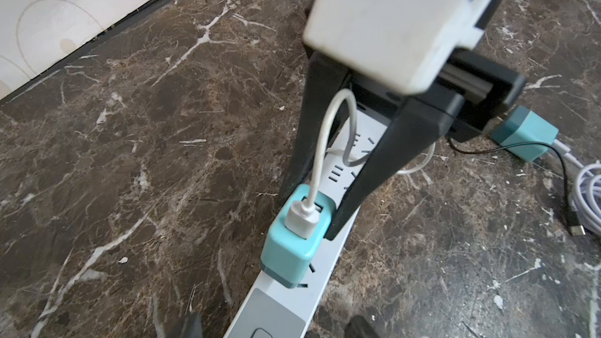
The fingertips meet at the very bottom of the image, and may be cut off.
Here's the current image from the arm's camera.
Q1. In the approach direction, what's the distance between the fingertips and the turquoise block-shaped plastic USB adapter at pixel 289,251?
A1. The axial distance from the jaws to the turquoise block-shaped plastic USB adapter at pixel 289,251 is 43 mm.

